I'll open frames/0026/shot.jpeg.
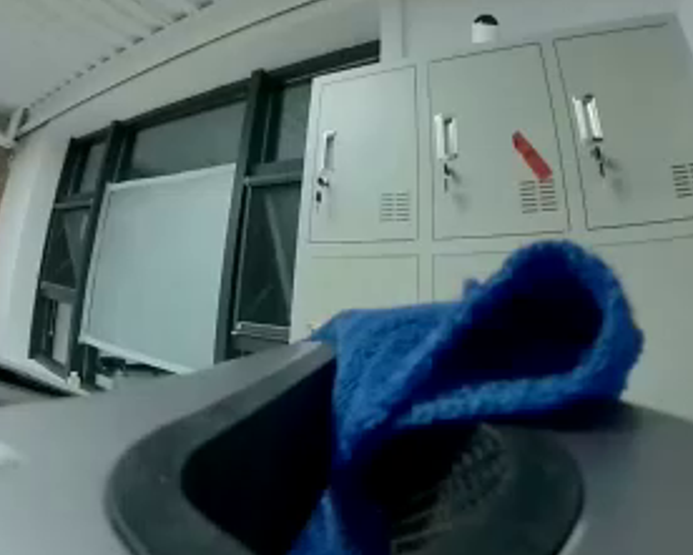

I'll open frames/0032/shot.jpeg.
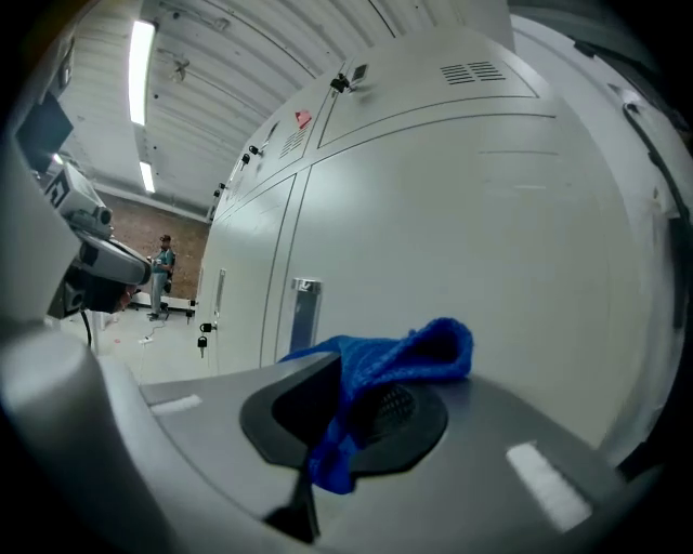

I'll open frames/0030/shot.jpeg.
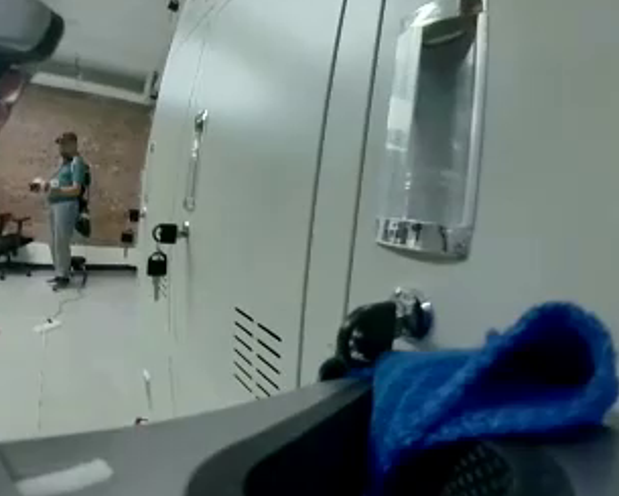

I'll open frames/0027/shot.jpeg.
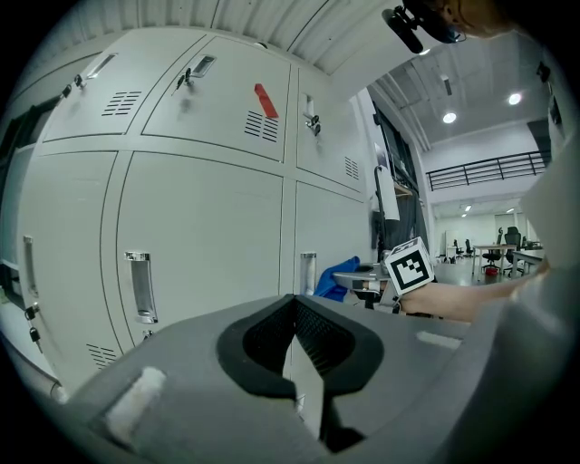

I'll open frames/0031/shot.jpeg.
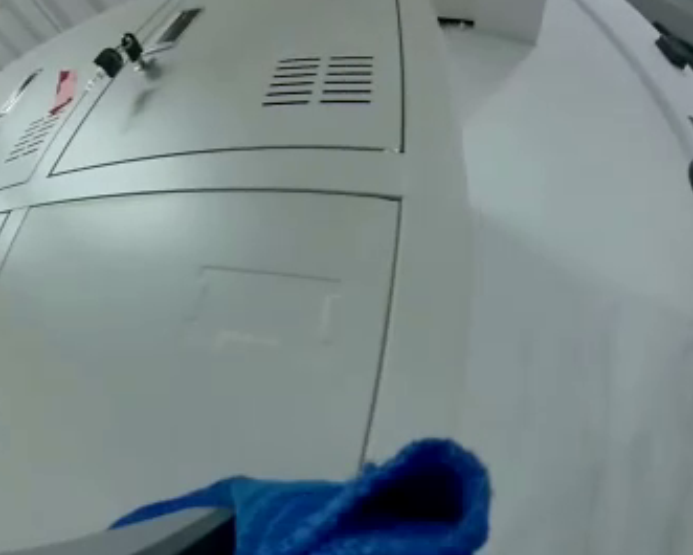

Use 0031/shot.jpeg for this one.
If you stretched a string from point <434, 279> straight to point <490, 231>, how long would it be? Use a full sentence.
Taking depth into account, point <434, 279> and point <490, 231> are 0.05 m apart.

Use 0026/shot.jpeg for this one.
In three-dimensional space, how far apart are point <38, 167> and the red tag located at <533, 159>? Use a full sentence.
The distance from point <38, 167> to the red tag located at <533, 159> is 3.99 m.

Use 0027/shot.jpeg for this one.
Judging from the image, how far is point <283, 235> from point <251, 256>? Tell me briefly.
Going straight from point <283, 235> to point <251, 256> covers 0.07 m.

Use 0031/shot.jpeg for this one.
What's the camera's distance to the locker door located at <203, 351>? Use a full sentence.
The z-distance from the camera to the locker door located at <203, 351> is 0.12 m.

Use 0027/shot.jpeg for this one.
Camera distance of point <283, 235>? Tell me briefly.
The range from the camera to point <283, 235> is 0.25 m.

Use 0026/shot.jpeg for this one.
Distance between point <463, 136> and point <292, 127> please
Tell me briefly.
Between point <463, 136> and point <292, 127>, the distance is 1.47 m.

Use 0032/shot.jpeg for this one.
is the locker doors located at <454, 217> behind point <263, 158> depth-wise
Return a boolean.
False

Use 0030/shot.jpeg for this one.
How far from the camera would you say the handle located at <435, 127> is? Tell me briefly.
The depth of the handle located at <435, 127> is 0.10 m.

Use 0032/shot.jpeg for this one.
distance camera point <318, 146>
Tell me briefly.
From the lens, point <318, 146> is about 0.19 m away.

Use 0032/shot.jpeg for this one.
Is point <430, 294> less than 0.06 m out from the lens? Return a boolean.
False

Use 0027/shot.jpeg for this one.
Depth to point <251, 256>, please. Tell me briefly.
Point <251, 256> lies at roughly 0.21 m from the camera.

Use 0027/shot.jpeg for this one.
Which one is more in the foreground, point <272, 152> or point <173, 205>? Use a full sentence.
Looking at point <272, 152> and point <173, 205>, the camera sits closer to point <173, 205>.

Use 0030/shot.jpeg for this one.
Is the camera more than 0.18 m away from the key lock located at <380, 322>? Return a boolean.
False

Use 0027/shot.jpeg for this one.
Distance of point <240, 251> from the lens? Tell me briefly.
By my estimate, point <240, 251> is 0.20 m from the camera.

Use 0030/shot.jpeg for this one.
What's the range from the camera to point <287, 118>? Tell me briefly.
From the lens, point <287, 118> is about 0.19 m away.

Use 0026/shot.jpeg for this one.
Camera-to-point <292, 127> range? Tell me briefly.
By my estimate, point <292, 127> is 1.97 m from the camera.

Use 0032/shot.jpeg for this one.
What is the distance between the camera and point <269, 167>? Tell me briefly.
Looking through the camera, point <269, 167> is about 0.27 m away.

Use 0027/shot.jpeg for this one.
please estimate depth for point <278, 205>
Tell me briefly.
Point <278, 205> sits 0.24 m from the camera.

